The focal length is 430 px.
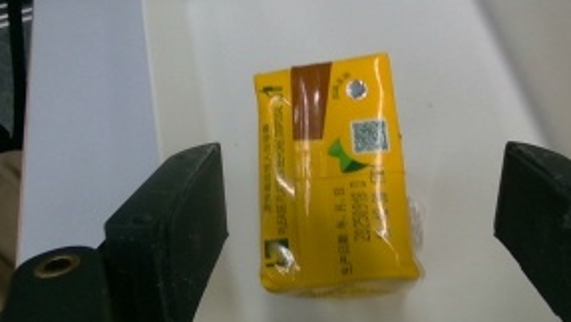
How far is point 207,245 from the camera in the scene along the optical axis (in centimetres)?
8.9

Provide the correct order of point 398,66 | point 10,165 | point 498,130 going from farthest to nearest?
1. point 10,165
2. point 398,66
3. point 498,130

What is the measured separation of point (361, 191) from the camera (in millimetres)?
109

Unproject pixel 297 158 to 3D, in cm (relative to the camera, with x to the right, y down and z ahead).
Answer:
(0.4, -0.1, 11.7)

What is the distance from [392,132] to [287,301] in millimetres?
124

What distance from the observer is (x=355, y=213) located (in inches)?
4.24

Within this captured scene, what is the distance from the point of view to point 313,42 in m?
0.256

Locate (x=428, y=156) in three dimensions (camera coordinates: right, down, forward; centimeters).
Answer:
(7.4, -0.3, 21.5)

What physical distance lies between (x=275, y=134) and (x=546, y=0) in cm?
15.6

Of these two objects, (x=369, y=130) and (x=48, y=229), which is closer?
(x=369, y=130)

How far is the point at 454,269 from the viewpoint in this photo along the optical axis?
19.3 centimetres

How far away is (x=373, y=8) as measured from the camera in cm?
25.4

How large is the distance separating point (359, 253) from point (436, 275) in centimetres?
10.8

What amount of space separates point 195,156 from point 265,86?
40 mm

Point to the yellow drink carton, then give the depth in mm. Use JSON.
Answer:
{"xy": [337, 181], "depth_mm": 111}

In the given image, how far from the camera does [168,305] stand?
0.238ft

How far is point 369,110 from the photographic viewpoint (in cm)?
11.5

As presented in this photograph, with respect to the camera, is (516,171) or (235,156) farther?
(235,156)
